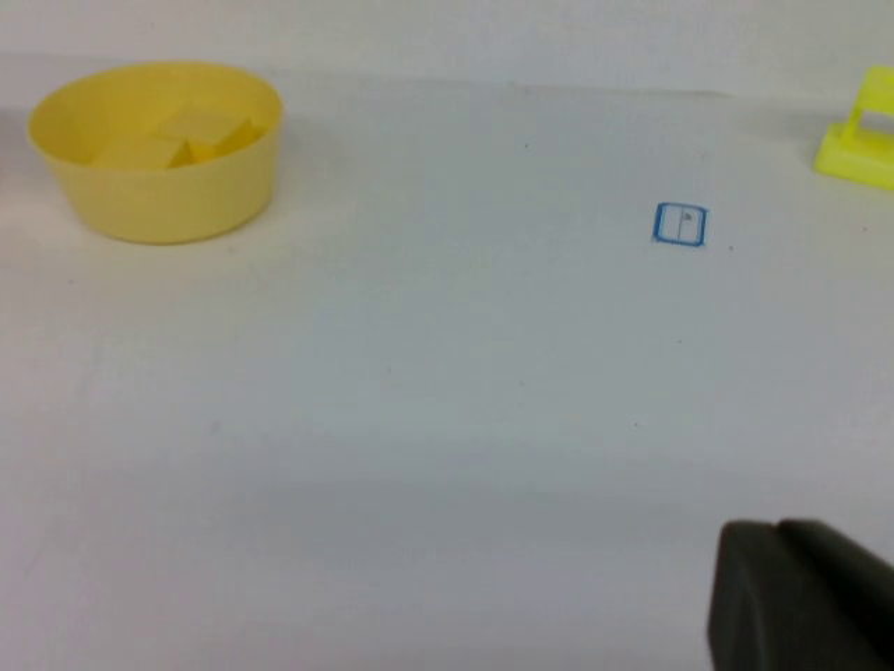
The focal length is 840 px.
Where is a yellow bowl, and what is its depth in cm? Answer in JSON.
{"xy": [161, 203], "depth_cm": 41.3}
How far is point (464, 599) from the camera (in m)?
0.292
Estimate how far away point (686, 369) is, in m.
0.381
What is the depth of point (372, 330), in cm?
39.6
